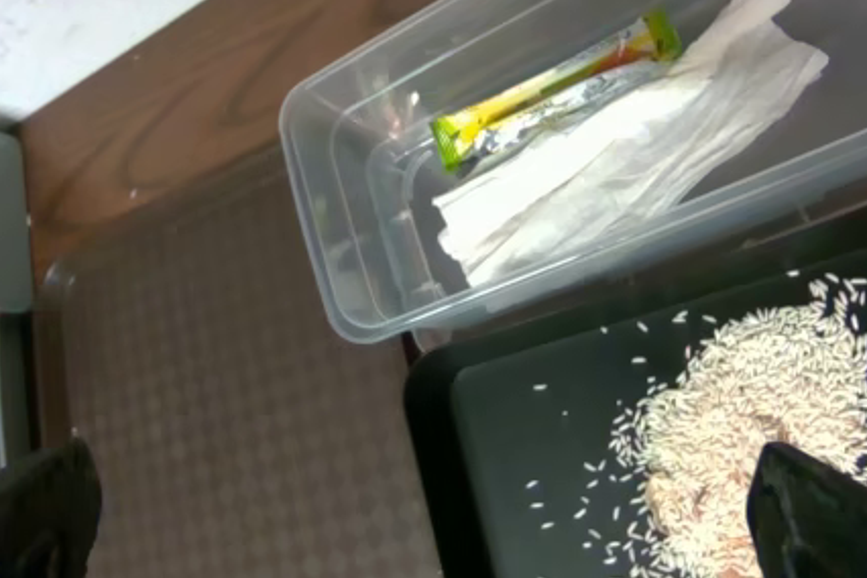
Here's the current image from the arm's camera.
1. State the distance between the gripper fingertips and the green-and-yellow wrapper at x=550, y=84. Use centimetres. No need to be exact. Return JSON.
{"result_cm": 29}
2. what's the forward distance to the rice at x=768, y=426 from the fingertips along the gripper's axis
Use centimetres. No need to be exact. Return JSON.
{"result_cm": 17}
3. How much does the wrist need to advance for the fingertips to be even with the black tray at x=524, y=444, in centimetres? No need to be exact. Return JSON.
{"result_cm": 20}
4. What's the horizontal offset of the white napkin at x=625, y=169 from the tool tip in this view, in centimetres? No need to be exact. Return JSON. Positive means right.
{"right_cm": 11}
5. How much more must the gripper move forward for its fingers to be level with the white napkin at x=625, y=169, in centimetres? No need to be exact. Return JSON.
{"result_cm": 26}
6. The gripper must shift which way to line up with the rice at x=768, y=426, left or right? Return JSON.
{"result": "right"}
